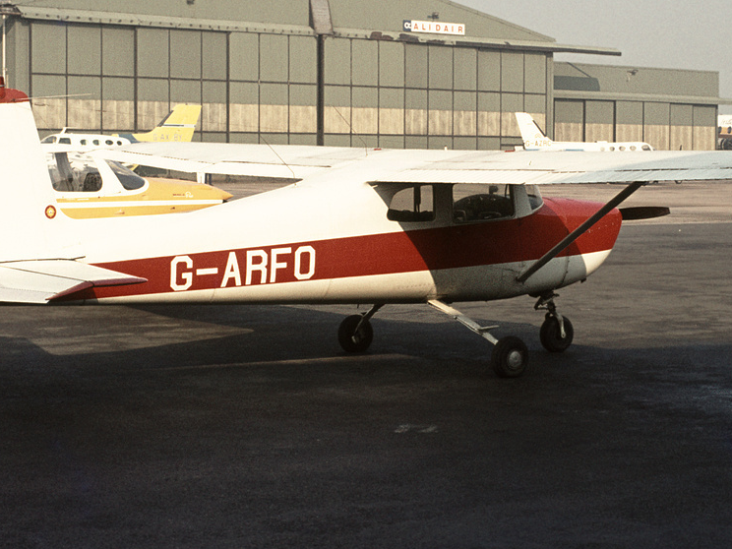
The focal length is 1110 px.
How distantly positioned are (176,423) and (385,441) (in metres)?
1.75

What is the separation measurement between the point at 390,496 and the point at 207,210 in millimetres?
4108

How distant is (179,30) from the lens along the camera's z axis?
70.1m

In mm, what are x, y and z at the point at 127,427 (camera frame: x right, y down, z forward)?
(-1883, 1207, 8769)

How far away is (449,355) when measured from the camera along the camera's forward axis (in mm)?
12182

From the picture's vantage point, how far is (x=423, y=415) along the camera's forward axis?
9289mm

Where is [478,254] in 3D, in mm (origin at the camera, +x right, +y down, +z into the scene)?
(1151, -207, 11376)

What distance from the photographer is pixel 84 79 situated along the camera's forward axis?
67542mm

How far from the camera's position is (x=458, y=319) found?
10931mm

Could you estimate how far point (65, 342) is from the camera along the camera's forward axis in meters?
13.0

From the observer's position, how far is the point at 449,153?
1217 cm

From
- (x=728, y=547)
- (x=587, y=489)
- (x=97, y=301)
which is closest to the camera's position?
(x=728, y=547)

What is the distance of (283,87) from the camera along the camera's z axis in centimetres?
7415

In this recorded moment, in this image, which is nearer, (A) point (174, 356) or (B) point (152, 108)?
(A) point (174, 356)

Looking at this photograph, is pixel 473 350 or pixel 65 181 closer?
pixel 473 350

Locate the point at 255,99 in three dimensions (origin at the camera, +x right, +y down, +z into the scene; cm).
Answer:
(-737, -1162, 7370)

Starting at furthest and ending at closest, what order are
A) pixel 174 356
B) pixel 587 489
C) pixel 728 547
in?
pixel 174 356
pixel 587 489
pixel 728 547

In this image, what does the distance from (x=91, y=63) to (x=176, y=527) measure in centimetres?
6485

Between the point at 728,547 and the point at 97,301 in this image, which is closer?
the point at 728,547

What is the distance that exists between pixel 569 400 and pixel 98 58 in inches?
2463

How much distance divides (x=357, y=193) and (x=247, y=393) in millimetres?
2238

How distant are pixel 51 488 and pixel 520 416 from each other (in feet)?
13.0

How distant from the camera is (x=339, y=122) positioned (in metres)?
76.4
